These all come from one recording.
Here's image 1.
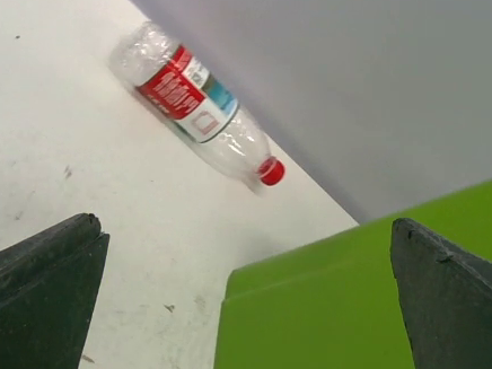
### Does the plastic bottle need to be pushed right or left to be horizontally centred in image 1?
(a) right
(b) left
a

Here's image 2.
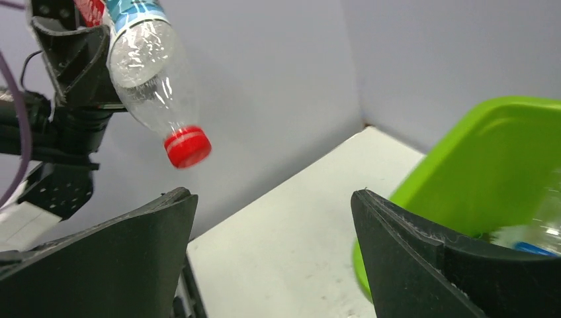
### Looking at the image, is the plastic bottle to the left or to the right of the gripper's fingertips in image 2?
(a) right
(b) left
b

